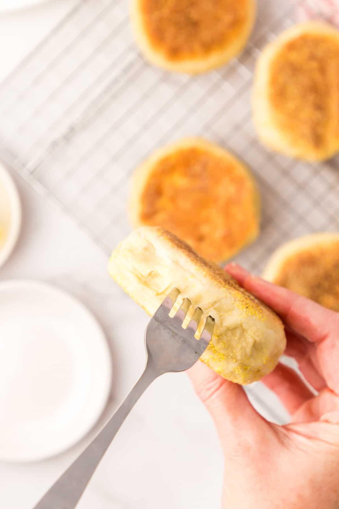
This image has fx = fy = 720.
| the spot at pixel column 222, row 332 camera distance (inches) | 12 |
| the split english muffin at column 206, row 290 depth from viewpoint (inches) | 12 |
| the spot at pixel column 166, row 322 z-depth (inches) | 12 |
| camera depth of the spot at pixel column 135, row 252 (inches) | 13 |
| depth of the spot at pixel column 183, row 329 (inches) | 12 |
